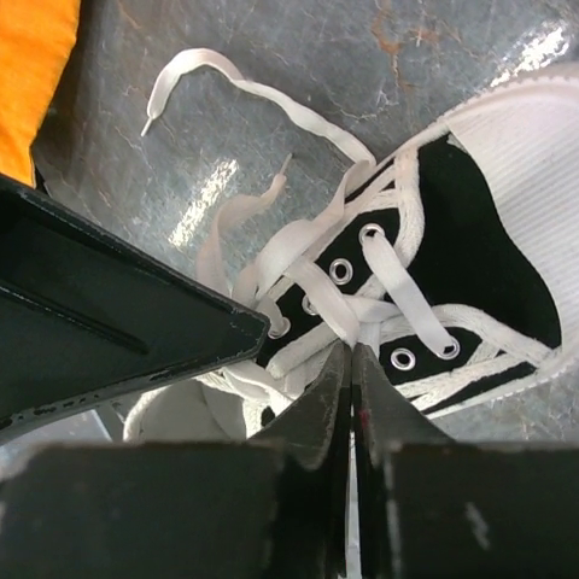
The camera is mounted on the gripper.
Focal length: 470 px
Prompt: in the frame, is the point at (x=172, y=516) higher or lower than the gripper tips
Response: Lower.

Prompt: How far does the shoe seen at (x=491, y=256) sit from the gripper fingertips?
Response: Approximately 5.3cm.

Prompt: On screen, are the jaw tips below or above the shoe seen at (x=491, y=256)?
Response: Below.

